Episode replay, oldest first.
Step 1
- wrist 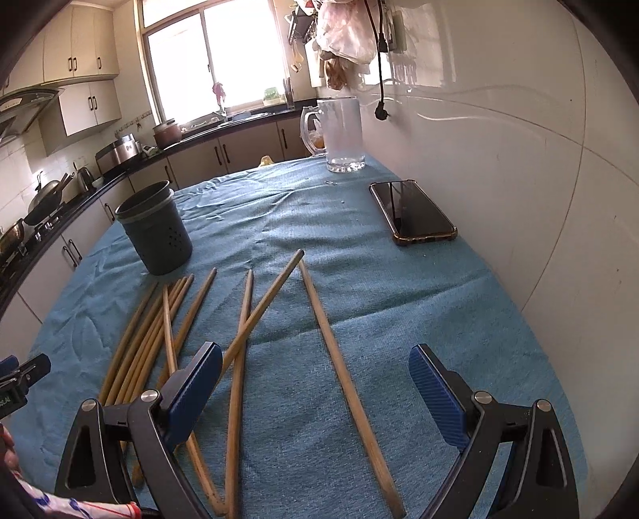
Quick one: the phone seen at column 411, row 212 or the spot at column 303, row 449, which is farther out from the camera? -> phone seen at column 411, row 212
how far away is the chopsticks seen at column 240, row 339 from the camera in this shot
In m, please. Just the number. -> 0.178
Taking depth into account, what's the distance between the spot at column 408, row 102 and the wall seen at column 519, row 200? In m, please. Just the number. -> 0.373
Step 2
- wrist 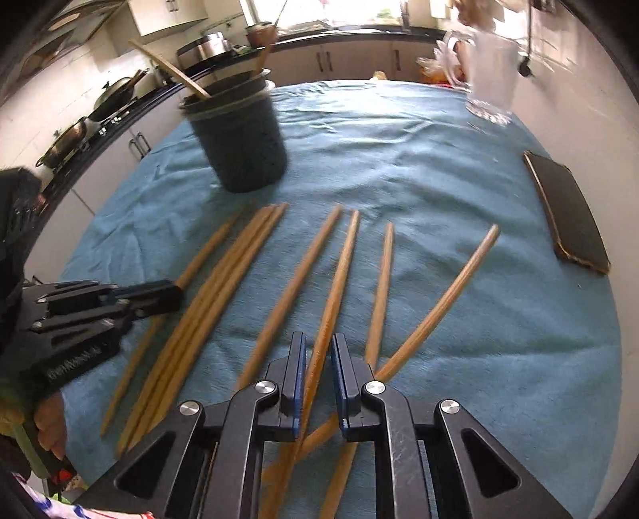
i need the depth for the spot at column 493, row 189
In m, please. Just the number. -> 0.168
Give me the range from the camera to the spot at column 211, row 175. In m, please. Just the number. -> 0.249
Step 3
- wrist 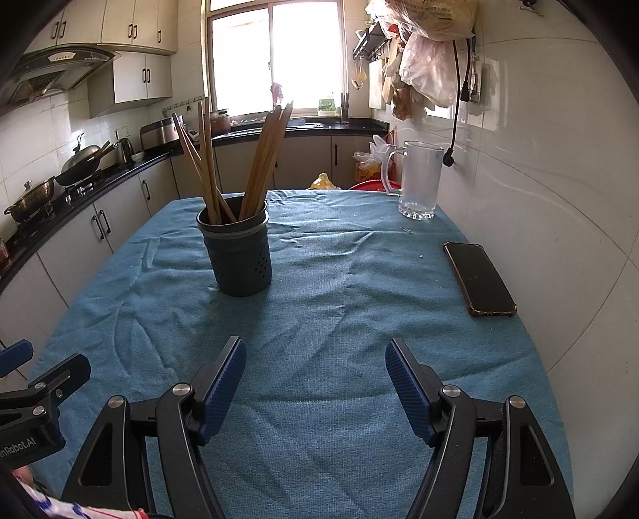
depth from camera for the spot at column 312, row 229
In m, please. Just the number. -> 0.416
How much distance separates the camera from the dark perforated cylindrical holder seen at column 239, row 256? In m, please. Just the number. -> 0.256
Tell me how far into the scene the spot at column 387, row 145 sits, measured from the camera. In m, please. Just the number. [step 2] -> 0.220
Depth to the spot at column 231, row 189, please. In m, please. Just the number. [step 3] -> 1.499
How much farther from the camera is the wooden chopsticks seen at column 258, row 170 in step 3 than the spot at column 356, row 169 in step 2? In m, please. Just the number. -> 0.058
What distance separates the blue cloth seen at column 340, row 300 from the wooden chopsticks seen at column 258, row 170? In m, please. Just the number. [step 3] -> 0.181
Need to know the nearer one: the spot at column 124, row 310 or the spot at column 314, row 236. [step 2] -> spot at column 124, row 310
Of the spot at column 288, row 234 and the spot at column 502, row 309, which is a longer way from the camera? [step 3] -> spot at column 288, row 234
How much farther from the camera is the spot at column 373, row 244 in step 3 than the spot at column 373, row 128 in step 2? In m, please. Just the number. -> 0.134
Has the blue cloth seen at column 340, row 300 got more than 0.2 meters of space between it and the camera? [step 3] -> yes
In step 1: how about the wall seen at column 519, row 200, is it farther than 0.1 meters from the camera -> yes
